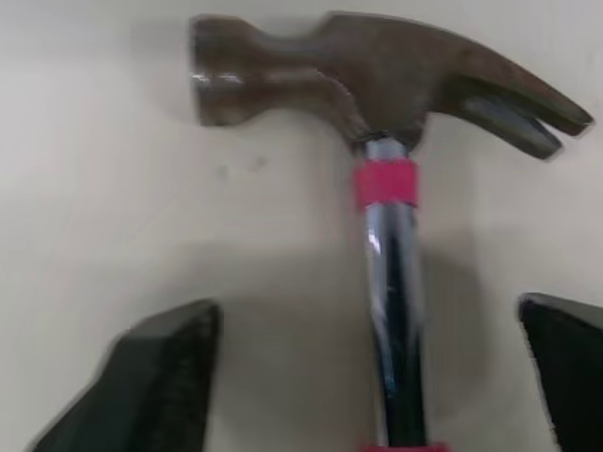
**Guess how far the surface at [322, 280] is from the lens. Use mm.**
106 mm

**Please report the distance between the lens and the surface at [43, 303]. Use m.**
0.103 m

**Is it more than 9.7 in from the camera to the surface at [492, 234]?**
no

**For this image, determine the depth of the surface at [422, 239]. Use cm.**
10.8 cm

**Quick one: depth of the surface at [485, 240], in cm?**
10.8 cm

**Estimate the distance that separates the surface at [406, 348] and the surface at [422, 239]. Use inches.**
0.9 in

